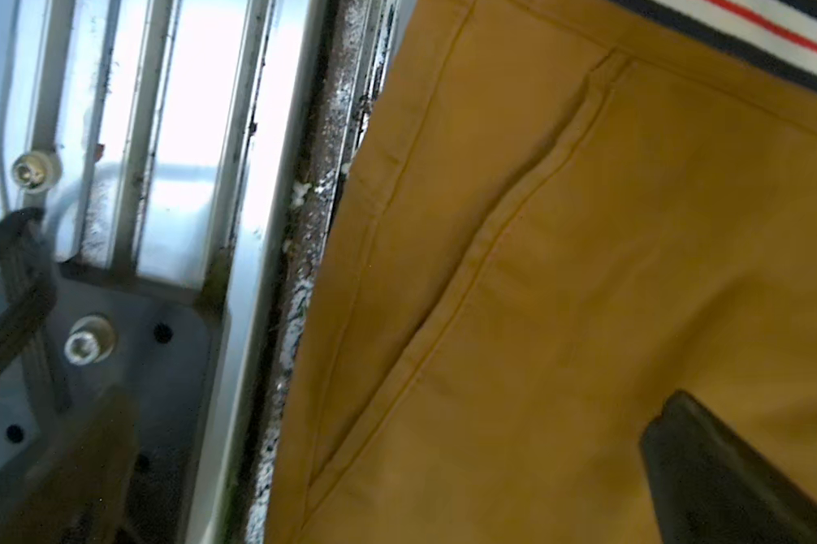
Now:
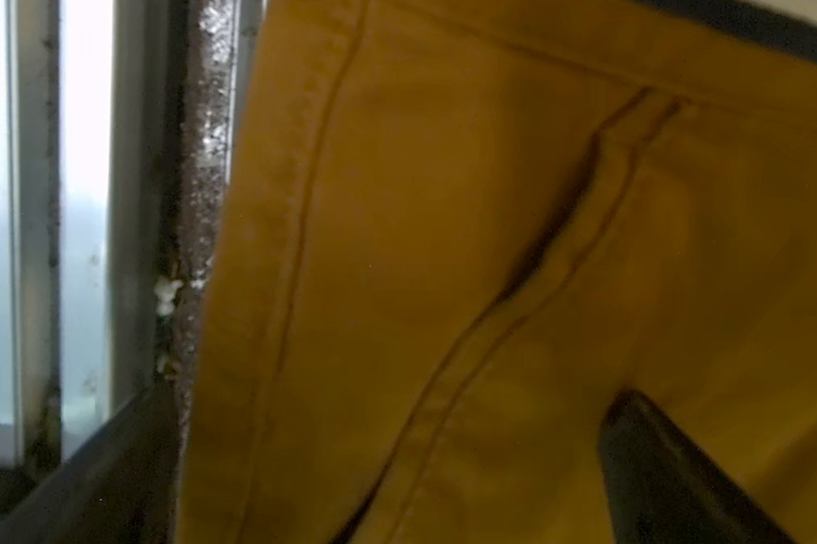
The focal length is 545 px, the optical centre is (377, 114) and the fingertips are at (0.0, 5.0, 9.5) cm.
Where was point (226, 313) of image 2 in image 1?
[366, 169]
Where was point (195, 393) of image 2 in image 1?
[331, 232]
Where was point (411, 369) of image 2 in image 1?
[475, 205]
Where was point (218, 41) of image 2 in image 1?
[355, 29]
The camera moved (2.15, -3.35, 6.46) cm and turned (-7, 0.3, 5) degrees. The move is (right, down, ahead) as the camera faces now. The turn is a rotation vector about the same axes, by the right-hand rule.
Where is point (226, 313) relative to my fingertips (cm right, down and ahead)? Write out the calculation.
Same point in image 1: (366, 169)
Lens distortion: small
With the camera's turn undone = (366, 169) rotated by (7, -0.3, -5) degrees = (365, 103)
Disparity in y = 103 − 313 = -210 px
Pixels from centre = 103 − 114 = -11 px
Depth = (focal length × move down − pixels from centre × move ahead) ÷ disparity = (545 × (-3.35) − (-11) × 6.46) ÷ (-210) = (-1825.75 − (-71.06)) ÷ (-210) = -1754.69 ÷ (-210) = 8.4 cm
Right of the camera ≈ -2.3 cm
Down from the camera ≈ 2.9 cm
From the fingertips = (right, down, depth) − fingertips = (-2.3, 2.9, 8.4) − (0.0, 5.0, 9.5) = (-2.3, -2.1, -1.1) cm
Between the fingers? no
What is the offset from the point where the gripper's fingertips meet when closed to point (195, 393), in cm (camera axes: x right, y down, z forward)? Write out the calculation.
Same point in image 1: (331, 232)
Lens distortion: small
With the camera's turn undone = (331, 232) rotated by (7, -0.3, -5) degrees = (336, 167)
Disparity in y = 167 − 393 = -226 px
Pixels from centre = 167 − 114 = 53 px
Depth = (focal length × move down − pixels from centre × move ahead) ÷ disparity = (545 × (-3.35) − 53 × 6.46) ÷ (-226) = (-1825.75 − 342.38) ÷ (-226) = -2168.13 ÷ (-226) = 9.6 cm
Right of the camera ≈ -3.2 cm
Down from the camera ≈ 4.6 cm
From the fingertips = (right, down, depth) − fingertips = (-3.2, 4.6, 9.6) − (0.0, 5.0, 9.5) = (-3.2, -0.4, 0.1) cm
Between the fingers? maybe
